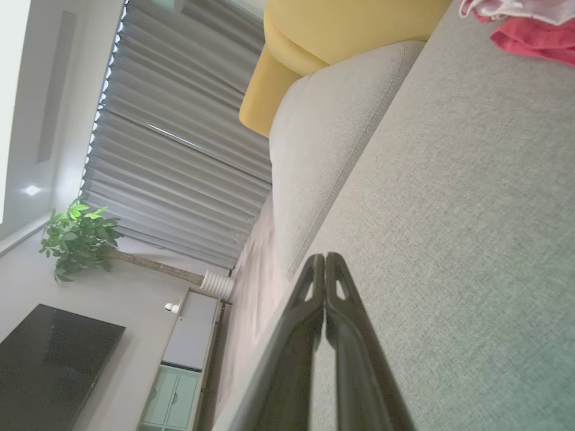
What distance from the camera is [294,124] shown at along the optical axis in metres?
1.226

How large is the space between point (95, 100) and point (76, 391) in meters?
2.703

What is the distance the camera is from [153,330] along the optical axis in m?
2.861

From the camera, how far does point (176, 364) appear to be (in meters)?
2.314

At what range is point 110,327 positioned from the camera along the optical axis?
2.642m

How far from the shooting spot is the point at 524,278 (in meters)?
0.121

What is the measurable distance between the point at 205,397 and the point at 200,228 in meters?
2.117

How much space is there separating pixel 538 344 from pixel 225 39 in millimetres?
3741

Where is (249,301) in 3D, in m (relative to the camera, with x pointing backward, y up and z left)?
(-2.461, -0.718, 0.314)

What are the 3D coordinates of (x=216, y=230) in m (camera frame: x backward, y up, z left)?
(-4.061, -0.203, 0.933)

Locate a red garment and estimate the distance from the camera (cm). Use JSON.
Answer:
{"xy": [574, 32], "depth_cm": 13.1}

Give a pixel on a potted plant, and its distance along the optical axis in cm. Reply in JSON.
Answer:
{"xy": [79, 239], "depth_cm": 319.0}

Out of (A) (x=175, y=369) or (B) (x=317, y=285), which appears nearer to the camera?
(B) (x=317, y=285)

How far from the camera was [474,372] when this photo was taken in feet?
0.409

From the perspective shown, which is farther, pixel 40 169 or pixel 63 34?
pixel 40 169

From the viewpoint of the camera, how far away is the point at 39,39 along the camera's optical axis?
2.549 m

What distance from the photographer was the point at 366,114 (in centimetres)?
53.7

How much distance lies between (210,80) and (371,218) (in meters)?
3.566
